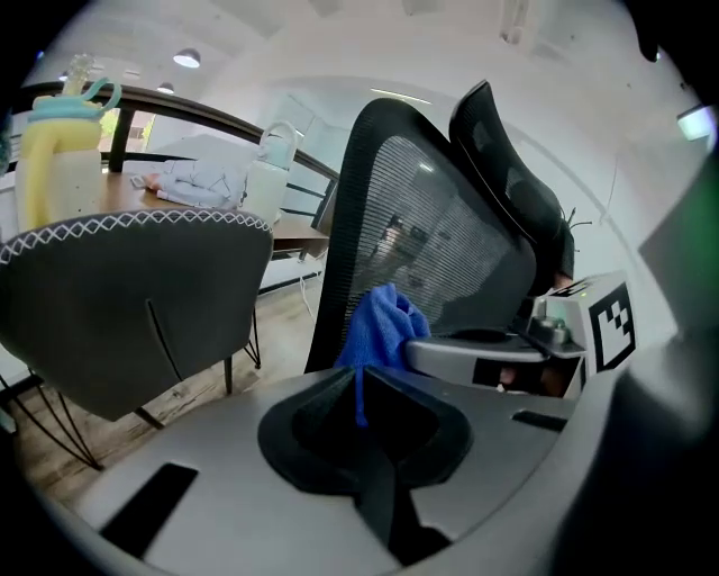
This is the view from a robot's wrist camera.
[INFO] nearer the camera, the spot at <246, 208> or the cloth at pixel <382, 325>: cloth at pixel <382, 325>
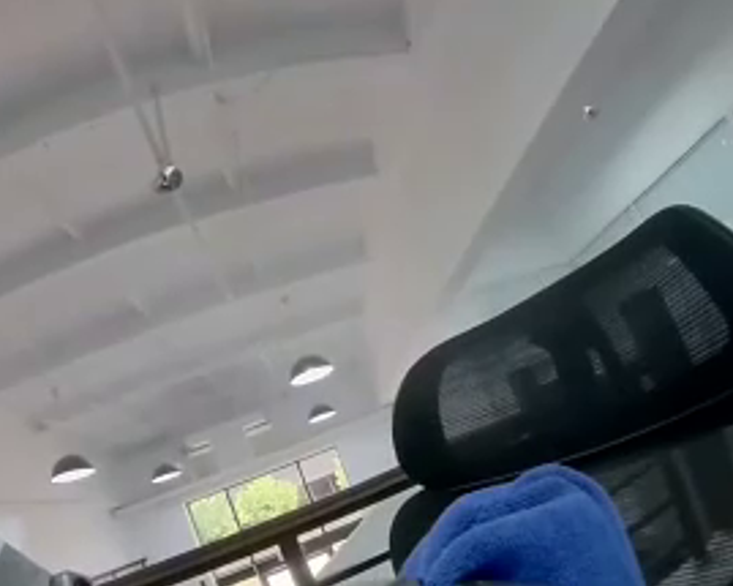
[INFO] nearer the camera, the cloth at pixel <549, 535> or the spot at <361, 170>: cloth at pixel <549, 535>
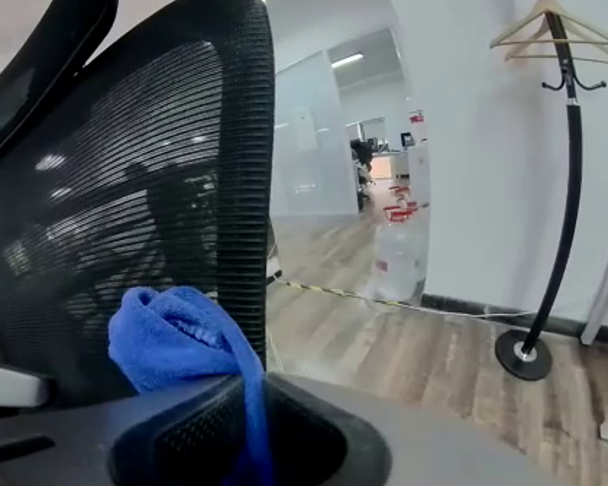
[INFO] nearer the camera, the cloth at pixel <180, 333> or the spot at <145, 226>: cloth at pixel <180, 333>
